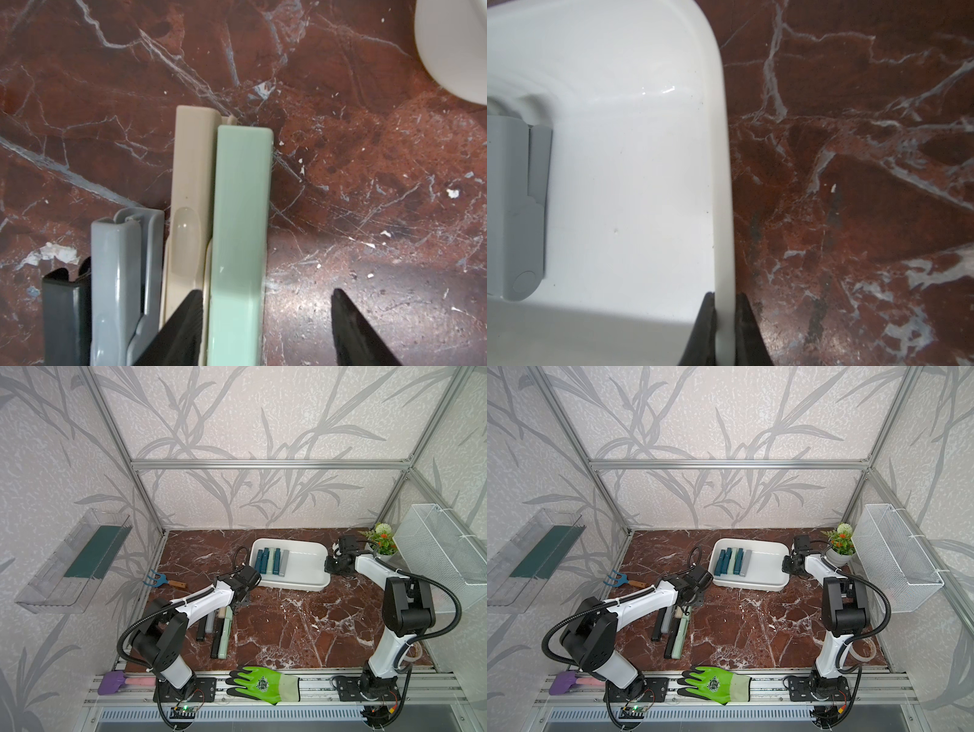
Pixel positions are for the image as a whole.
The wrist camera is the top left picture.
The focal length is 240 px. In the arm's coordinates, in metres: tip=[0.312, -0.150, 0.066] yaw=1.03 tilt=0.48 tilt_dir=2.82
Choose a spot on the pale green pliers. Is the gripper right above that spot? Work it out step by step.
Pale green pliers: pixel (238, 252)
Spot straight below the gripper: (275, 252)
Gap right in the picture ~ -0.016 m
Gap up in the picture ~ 0.011 m
Picture right, in the arm's axes = (cos(yaw), sin(yaw)) = (cos(1.03), sin(1.03)) = (0.515, 0.857)
Picture up, in the arm's axes = (-sin(yaw), cos(yaw)) = (-0.857, 0.515)
Move = gap right * picture right + gap up * picture up = -0.016 * (0.515, 0.857) + 0.011 * (-0.857, 0.515) = (-0.018, -0.008) m
New position = tip + move = (0.312, -0.150) + (-0.018, -0.008) = (0.294, -0.158) m
Length of the move = sqrt((-0.018)**2 + (-0.008)**2) = 0.01970 m
Lined up (within 0.02 m)? 0.01970 < 0.02, so yes
